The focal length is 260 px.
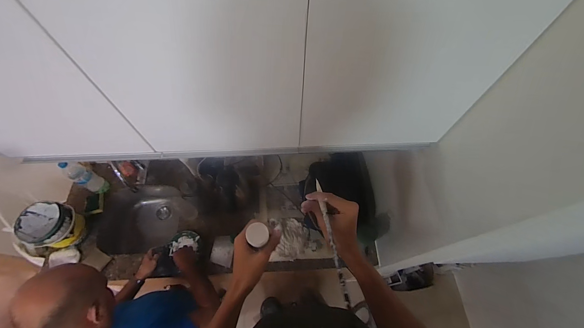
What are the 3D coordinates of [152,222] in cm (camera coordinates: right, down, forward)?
(-80.3, 33.6, 147.8)

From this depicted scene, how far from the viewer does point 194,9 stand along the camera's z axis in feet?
1.718

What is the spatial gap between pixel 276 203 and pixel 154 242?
79.3cm

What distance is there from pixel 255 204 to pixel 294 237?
254 mm

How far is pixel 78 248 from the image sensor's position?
3.875ft

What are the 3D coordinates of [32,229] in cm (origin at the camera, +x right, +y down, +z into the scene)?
(-111.8, 28.1, 111.2)

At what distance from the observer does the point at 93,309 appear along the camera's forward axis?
0.644 meters

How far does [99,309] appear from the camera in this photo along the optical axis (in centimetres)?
67.5

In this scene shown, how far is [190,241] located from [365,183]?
91.5 centimetres

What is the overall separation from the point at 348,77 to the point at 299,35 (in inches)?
6.22

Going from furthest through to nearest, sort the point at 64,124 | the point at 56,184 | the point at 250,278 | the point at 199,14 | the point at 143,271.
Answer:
the point at 56,184 > the point at 143,271 > the point at 64,124 > the point at 199,14 > the point at 250,278

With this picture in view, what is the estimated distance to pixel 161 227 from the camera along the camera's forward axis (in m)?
1.495

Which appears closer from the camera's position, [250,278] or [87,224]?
[250,278]

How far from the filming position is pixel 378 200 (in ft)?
3.831

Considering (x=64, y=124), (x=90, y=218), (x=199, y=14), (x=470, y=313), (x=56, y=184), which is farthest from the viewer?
(x=470, y=313)

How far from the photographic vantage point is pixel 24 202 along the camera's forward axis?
53.10 inches

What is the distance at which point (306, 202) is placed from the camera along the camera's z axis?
47.6cm

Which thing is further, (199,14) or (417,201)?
(417,201)

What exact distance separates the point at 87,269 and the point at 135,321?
234mm

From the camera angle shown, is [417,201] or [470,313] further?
[470,313]

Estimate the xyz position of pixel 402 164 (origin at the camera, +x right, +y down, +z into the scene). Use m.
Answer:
(0.392, 0.003, 0.912)

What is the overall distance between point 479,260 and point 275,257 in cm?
81.2

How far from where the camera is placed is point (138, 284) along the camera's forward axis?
104.0 centimetres
